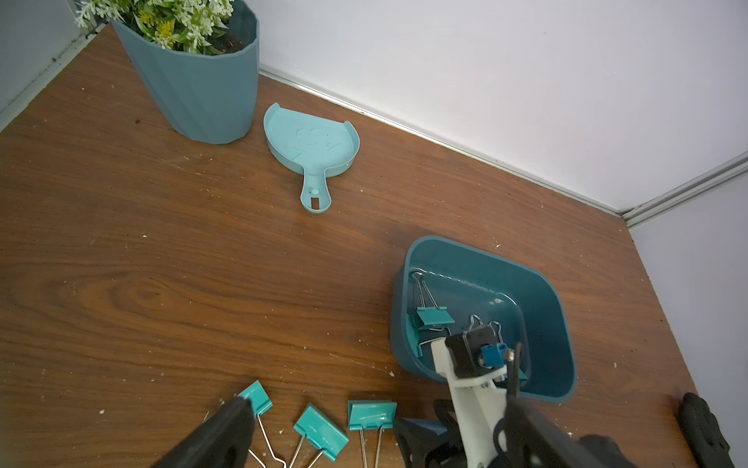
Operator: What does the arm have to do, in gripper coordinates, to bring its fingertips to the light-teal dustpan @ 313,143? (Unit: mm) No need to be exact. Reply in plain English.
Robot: The TCP reaches the light-teal dustpan @ 313,143 after a tool-frame translation of 96mm to the left, 41mm up and 374mm forward.
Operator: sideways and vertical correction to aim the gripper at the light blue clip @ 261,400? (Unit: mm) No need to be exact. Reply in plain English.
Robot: The sideways and vertical offset from the gripper's axis to the light blue clip @ 261,400 is 108mm to the left and 145mm down.
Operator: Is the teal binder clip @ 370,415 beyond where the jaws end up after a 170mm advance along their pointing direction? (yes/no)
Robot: No
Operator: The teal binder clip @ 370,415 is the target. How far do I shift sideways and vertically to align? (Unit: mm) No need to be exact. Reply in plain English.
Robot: Centering the claw on the teal binder clip @ 370,415 means moving it 4mm to the left and 186mm down.
